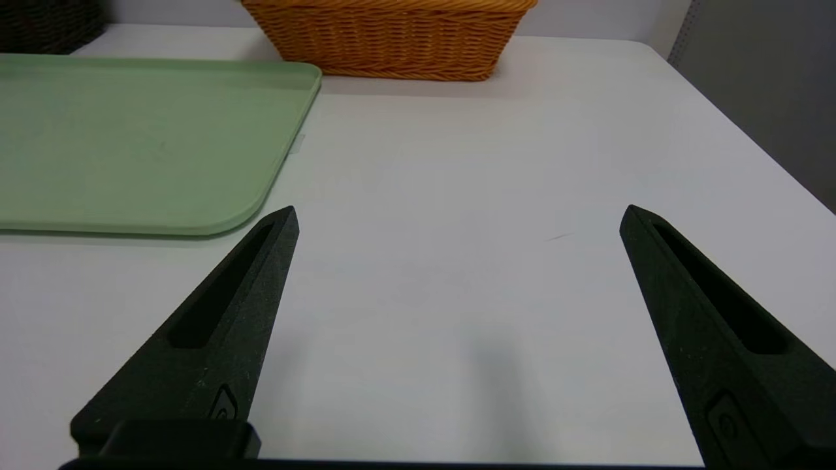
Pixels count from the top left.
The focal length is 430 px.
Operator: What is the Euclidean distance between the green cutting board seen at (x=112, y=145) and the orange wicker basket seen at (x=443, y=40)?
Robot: A straight line from the green cutting board seen at (x=112, y=145) to the orange wicker basket seen at (x=443, y=40) would be 30.5 cm long.
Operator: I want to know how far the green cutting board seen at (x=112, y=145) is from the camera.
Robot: The green cutting board seen at (x=112, y=145) is at a depth of 34.0 cm.
